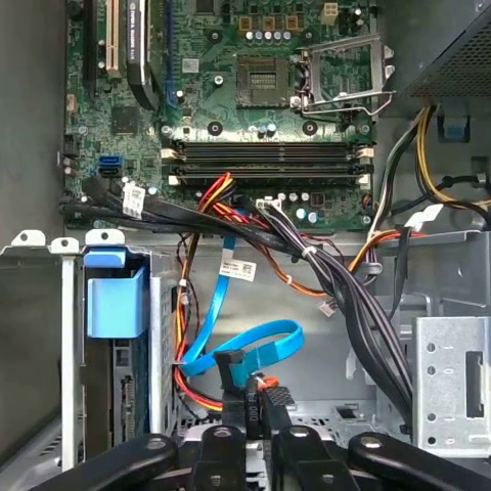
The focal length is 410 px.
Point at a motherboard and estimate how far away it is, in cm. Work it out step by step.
Position in the image: (190, 91)
Opposite edges: (67, 109), (372, 116)
Apparent size = sqrt((372 - 67)^2 + (116 - 109)^2) = 305 px
Physical size ≈ 24.3 cm
Distance = focal length * physical size / apparent size = 410 * 24.3 / 305 = 32.7 cm
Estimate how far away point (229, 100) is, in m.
0.324
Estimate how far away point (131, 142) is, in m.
0.324
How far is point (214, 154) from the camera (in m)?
0.314
